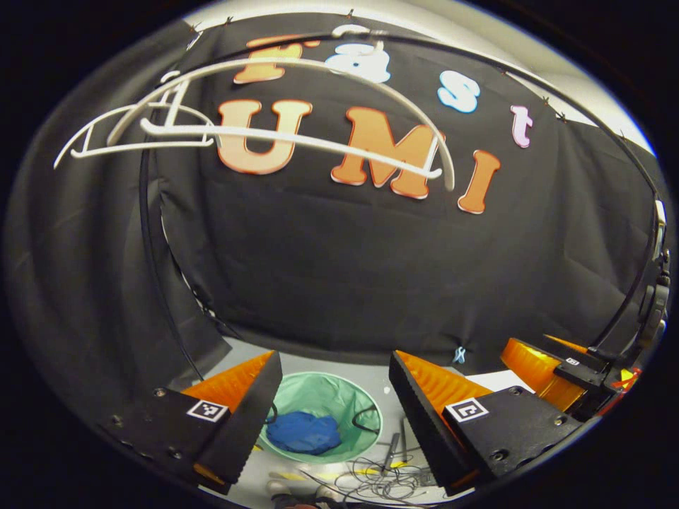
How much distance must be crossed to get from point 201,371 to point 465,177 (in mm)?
1637

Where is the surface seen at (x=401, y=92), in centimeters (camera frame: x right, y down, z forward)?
(19.5, -58.2, 51.5)

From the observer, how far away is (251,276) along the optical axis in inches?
35.32

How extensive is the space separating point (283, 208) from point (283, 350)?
2.973ft

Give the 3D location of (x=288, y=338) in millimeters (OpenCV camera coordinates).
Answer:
(-264, 496, 1086)

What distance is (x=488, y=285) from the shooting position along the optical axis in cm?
83.8

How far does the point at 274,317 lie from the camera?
1.009 meters

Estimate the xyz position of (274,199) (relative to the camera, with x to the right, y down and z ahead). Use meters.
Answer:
(-0.219, -0.209, 0.716)

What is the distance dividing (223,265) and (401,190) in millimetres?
775

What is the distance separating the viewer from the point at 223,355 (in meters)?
1.080

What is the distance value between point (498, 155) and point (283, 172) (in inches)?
30.20

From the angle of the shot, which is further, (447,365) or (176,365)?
(447,365)

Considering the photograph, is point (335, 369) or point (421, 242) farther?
point (335, 369)

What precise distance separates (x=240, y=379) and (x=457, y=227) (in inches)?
32.27

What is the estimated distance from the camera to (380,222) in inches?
29.12

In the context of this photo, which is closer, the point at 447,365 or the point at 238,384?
the point at 238,384

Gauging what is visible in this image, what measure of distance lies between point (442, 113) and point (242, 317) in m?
1.313

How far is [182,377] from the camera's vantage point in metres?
0.838

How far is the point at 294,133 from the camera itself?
0.579 meters

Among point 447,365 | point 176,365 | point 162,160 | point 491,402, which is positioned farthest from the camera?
point 447,365

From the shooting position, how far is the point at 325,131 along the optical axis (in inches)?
22.87

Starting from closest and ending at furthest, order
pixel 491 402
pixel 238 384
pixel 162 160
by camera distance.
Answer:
pixel 491 402 → pixel 238 384 → pixel 162 160

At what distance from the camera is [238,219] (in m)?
0.763
